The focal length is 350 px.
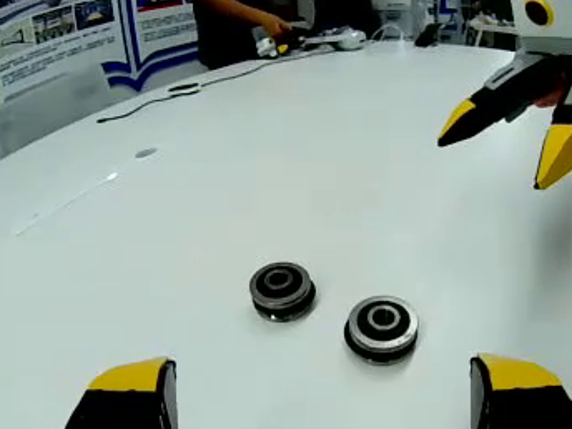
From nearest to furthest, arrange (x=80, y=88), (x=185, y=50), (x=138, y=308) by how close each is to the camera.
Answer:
(x=138, y=308), (x=80, y=88), (x=185, y=50)

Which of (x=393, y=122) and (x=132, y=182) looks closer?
(x=132, y=182)

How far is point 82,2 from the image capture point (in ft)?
5.21

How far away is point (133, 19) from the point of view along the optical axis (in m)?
1.91

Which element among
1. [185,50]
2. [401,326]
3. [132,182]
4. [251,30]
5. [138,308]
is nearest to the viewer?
[401,326]

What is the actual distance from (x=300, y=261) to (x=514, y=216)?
204 mm

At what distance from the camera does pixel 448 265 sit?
0.816 ft

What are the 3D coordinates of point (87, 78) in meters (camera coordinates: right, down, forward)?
(-0.644, -0.418, 0.941)

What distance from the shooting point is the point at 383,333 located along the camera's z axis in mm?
187

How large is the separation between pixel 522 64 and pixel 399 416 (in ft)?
0.89

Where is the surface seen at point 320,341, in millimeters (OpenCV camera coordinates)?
(20, 80, 213)

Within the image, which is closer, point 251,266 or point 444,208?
point 251,266

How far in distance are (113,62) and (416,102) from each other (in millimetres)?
2048

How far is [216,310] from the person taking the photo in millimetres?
247

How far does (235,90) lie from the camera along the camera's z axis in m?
0.88

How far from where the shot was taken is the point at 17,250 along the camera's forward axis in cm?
35.1

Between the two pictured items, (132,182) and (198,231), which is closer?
(198,231)

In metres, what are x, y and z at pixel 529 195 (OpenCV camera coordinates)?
(0.254, -0.018, 0.307)

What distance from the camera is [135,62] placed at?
2.06 meters

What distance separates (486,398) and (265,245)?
0.24m

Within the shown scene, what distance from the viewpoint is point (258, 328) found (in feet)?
0.75

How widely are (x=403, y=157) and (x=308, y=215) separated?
16.2 cm

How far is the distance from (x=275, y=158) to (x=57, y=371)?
1.167ft
